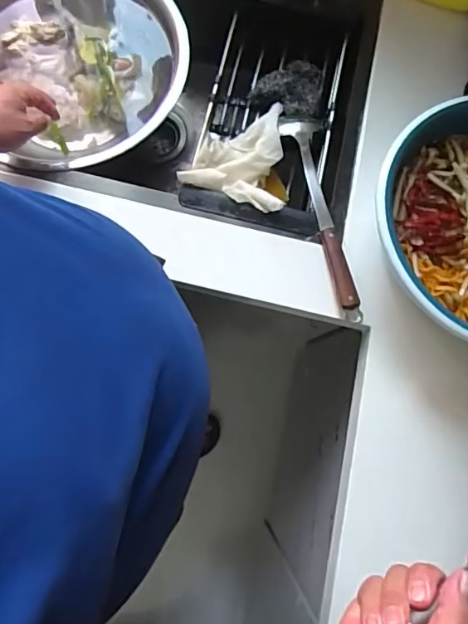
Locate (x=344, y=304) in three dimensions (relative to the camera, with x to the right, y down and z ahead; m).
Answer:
(0.137, -0.012, 0.646)

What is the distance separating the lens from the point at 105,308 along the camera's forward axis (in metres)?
0.335

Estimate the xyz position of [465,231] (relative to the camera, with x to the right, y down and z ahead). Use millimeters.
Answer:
(283, -100, 625)

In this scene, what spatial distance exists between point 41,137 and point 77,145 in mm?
55

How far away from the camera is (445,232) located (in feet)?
2.045

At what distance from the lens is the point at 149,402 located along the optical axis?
0.321m

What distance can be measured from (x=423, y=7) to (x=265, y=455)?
3.437ft

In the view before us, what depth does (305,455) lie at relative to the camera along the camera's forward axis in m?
1.242

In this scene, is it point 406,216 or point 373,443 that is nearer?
point 406,216

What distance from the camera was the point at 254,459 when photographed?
1.368 meters

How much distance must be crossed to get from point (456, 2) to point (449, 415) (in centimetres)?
62.0

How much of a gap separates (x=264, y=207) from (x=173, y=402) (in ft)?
1.283

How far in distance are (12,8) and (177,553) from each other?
4.249 feet

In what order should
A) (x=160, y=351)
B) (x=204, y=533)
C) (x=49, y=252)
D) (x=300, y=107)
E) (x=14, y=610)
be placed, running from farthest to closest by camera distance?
(x=204, y=533), (x=300, y=107), (x=160, y=351), (x=49, y=252), (x=14, y=610)

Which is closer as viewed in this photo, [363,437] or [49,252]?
[49,252]

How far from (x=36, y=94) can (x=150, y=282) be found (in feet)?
1.232

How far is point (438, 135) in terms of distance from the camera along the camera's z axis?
633 millimetres

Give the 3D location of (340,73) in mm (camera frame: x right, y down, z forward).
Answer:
(161, -361, 735)

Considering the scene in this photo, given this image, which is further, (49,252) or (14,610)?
(49,252)

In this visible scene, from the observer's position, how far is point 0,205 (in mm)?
298

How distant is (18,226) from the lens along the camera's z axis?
0.993 feet

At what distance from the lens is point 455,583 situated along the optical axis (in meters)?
0.381

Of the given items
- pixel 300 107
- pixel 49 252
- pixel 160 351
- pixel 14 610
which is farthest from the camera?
pixel 300 107
